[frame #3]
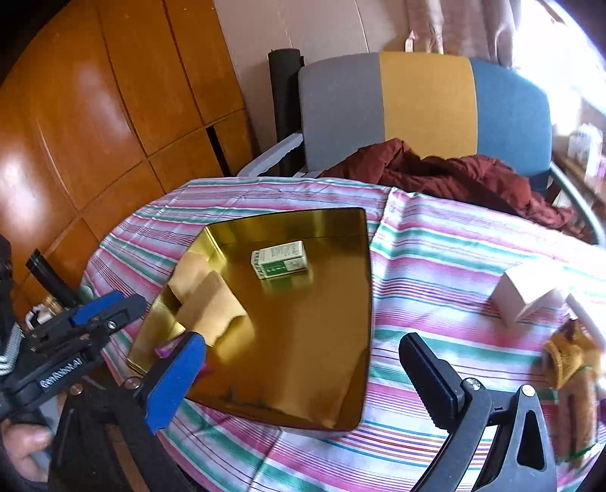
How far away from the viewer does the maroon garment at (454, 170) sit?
Roughly 429mm.

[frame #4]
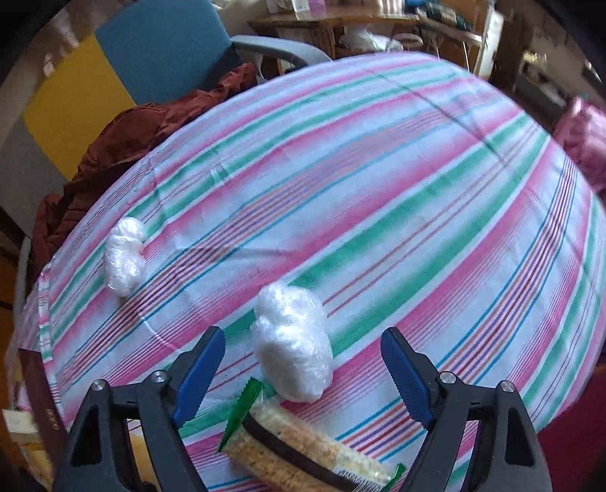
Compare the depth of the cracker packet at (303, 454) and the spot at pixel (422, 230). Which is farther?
The spot at pixel (422, 230).

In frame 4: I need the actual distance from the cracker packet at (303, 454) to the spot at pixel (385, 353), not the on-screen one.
Roughly 74mm.

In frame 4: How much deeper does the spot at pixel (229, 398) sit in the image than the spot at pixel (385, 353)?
Roughly 29mm.

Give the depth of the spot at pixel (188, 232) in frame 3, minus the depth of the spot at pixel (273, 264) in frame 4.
334mm.

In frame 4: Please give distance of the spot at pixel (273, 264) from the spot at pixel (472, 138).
Roughly 258mm.

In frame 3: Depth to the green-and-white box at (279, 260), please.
Roughly 313mm.

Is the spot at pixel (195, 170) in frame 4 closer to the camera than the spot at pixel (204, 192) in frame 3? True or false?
True.

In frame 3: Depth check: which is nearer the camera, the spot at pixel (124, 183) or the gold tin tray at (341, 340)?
The gold tin tray at (341, 340).

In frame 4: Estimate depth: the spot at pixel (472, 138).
Roughly 182mm.

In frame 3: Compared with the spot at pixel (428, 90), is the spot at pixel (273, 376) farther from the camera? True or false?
False.

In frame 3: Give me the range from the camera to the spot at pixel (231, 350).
Roughly 262mm.

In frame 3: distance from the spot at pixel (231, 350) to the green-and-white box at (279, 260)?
Roughly 135mm.

